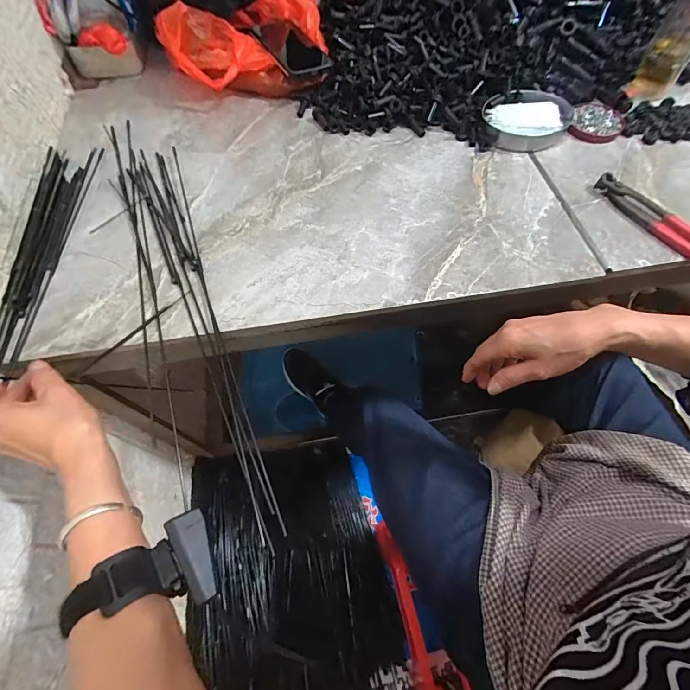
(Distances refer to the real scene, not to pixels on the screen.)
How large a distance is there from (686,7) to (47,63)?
3.056 feet

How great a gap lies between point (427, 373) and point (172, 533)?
935 mm

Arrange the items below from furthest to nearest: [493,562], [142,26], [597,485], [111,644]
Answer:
[142,26], [597,485], [493,562], [111,644]

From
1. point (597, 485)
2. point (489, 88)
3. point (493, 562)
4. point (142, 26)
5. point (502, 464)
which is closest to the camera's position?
point (493, 562)

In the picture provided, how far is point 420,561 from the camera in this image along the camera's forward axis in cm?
49.4

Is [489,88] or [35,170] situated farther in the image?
[489,88]

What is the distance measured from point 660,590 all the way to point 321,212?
478mm

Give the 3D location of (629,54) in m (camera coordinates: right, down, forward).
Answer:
(0.443, -0.452, 0.569)

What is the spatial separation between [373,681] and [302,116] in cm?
113.4

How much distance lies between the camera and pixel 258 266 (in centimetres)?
43.7

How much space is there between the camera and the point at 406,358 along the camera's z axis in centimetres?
112.9

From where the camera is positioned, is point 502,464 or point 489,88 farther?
point 502,464

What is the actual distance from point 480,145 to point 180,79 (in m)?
0.506

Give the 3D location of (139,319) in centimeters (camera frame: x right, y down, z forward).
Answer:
(-22.6, -2.8, 40.3)

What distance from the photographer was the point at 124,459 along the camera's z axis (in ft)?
1.970

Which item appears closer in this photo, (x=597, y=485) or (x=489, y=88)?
(x=597, y=485)

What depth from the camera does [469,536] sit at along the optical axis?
462 millimetres

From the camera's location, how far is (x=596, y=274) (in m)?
0.432

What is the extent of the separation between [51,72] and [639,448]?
3.354 ft

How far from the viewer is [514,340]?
1.231 feet

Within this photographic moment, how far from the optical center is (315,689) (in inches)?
29.57

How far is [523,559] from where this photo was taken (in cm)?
41.6

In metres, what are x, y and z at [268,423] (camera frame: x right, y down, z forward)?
(-0.221, 0.228, 1.060)
